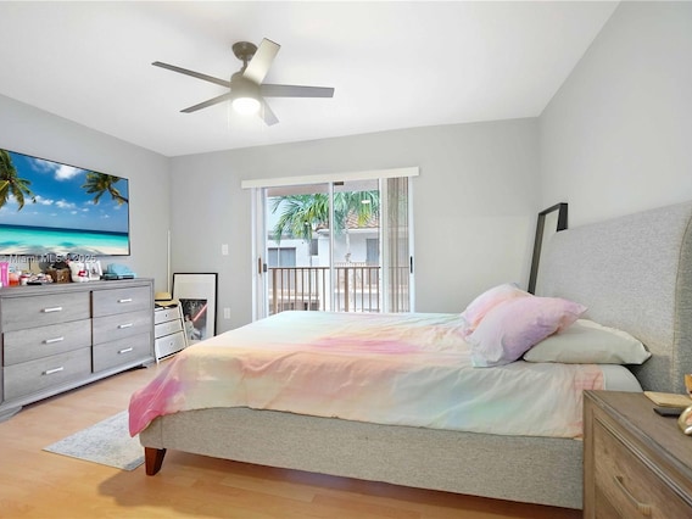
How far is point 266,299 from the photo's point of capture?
408 cm

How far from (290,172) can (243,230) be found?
35.7 inches

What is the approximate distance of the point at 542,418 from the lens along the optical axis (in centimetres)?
131

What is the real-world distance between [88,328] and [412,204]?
3.20 m

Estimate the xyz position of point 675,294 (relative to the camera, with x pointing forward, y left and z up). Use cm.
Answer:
(125, -116, -12)

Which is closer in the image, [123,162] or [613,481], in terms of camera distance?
[613,481]

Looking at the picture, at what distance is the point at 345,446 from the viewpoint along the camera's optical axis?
148cm

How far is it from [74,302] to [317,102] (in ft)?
8.49

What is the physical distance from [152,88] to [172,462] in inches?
101

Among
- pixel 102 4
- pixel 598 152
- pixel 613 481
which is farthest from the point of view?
pixel 598 152

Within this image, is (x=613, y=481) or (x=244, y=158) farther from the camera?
(x=244, y=158)

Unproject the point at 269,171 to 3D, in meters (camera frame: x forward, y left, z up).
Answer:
(3.88, 0.90, 1.03)

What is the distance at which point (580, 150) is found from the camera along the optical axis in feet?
7.77

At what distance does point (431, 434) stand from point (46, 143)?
3715 mm

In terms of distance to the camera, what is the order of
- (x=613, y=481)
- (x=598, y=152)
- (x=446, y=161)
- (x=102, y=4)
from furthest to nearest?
(x=446, y=161), (x=598, y=152), (x=102, y=4), (x=613, y=481)

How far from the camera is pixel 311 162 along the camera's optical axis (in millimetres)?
3764

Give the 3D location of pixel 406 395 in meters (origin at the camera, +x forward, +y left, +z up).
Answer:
(1.42, -0.25, -0.57)

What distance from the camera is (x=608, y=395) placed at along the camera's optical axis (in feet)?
3.79

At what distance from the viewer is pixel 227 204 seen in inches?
158

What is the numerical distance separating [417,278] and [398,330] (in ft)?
4.84

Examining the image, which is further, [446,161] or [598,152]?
[446,161]

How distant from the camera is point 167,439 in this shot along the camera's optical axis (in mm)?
1651

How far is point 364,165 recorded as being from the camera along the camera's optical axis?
3.62 m
